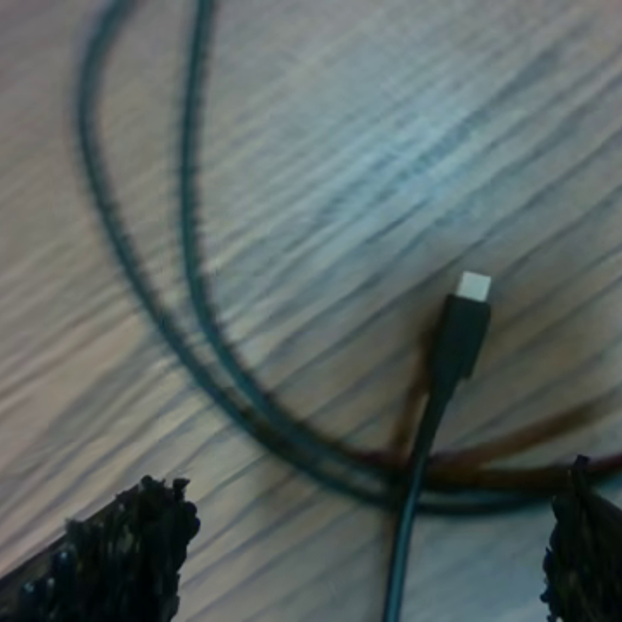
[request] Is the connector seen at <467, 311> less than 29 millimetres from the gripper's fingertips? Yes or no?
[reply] no
